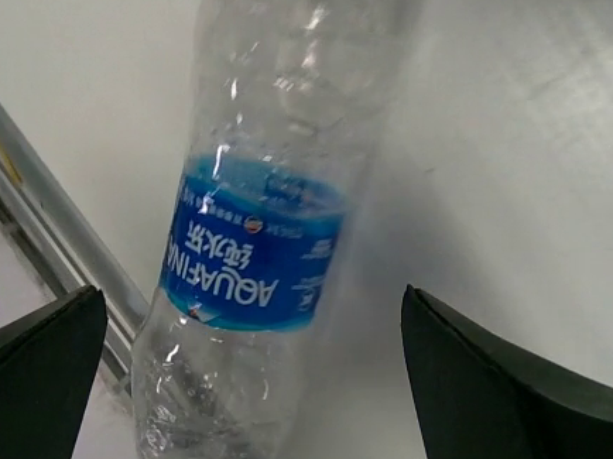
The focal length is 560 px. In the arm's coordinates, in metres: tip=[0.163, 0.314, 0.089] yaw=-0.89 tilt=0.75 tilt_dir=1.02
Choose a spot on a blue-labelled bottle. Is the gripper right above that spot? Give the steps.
Blue-labelled bottle: at (311, 7)
Where the gripper would land: (274, 281)
Offset right in the picture ≈ -0.001 m
Offset up in the picture ≈ 0.089 m
Picture right, in the arm's axes = (cos(yaw), sin(yaw)) = (cos(-0.89), sin(-0.89)) = (0.629, -0.777)
Picture up, in the arm's axes = (-sin(yaw), cos(yaw)) = (0.777, 0.629)
Move = offset right × picture right + offset up × picture up = -0.001 × (0.629, -0.777) + 0.089 × (0.777, 0.629) = (0.069, 0.057) m
New position = tip + move = (0.163, 0.314) + (0.069, 0.057) = (0.232, 0.371) m
Distance to move = √(0.069² + 0.057²) = 0.089 m
Lined up (within 0.02 m)? 0.089 ≥ 0.02, so no
